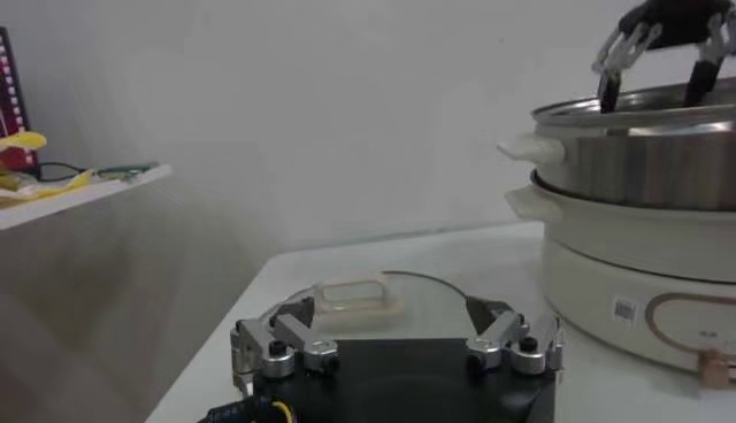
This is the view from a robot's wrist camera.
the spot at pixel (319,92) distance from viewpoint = 26.5in
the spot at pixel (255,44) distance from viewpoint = 25.8in
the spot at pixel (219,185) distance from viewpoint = 28.9in
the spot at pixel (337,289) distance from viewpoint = 18.5in
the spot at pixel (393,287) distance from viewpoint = 21.3in
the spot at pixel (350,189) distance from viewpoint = 28.3in
